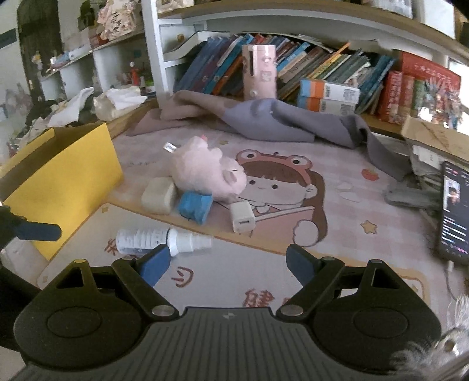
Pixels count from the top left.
Operator: Should I tell a person facing the camera to turn to their right from the white charger cube at pixel 242,217 to find the cream block at pixel 159,195?
Robot: yes
Operator: If you rescaled a life-size picture of the blue crumpled packet at pixel 194,206 to the real size of the pink plush pig, would it get smaller?
Robot: no
Operator: If the image were rotated by 180 degrees, would the cream block at pixel 159,195 lie to the right or left of the white charger cube at pixel 242,217?
Robot: right
Operator: If someone wrote a minus sign in front of their answer for the length of the pink plush pig minus the length of the white charger cube at pixel 242,217, did they err?
Robot: yes
